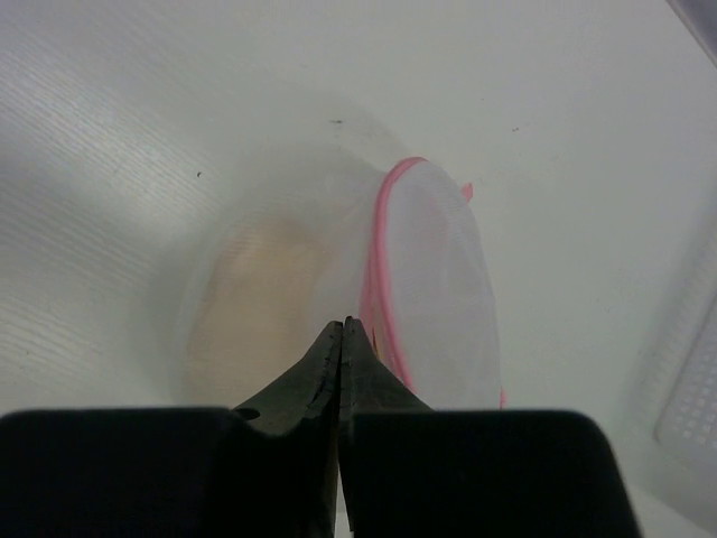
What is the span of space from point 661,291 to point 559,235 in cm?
13.6

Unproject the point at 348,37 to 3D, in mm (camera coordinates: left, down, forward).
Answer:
(8, -157, 294)

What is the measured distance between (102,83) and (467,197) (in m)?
0.25

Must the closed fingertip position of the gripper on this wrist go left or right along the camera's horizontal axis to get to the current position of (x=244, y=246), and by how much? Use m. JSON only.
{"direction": "left", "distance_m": 0.068}

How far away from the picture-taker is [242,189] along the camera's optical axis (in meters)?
0.28

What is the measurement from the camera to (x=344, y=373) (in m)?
0.10

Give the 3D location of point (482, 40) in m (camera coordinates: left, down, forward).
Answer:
(-0.091, -0.174, 0.330)

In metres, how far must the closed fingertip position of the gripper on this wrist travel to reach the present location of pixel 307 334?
0.14

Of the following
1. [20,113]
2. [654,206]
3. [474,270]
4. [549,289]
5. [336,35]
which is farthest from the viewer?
[654,206]

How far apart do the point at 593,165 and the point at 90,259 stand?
0.38 metres

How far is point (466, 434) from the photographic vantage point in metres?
0.03

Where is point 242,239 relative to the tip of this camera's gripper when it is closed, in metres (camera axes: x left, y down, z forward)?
(0.069, -0.040, 0.130)

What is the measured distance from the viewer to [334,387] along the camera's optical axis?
91mm

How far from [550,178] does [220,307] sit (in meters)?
0.28

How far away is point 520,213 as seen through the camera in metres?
0.35

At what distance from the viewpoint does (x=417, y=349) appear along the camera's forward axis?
30.5 cm

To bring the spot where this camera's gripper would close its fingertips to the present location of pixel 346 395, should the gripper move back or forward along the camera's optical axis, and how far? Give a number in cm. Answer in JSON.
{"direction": "back", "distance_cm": 6.5}

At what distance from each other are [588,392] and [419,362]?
0.19 m

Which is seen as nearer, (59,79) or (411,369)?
(59,79)

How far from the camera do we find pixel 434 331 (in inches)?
12.31

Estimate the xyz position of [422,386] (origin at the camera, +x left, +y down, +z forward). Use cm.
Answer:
(-4.3, 7.9, 30.7)

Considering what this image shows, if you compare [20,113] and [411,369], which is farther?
[411,369]

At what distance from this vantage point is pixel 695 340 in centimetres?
43.3

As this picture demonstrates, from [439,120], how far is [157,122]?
189 millimetres

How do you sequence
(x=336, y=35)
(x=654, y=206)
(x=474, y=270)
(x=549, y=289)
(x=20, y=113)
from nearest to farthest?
(x=20, y=113) < (x=336, y=35) < (x=474, y=270) < (x=549, y=289) < (x=654, y=206)

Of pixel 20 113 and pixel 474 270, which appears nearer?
pixel 20 113

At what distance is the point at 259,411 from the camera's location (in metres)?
0.07
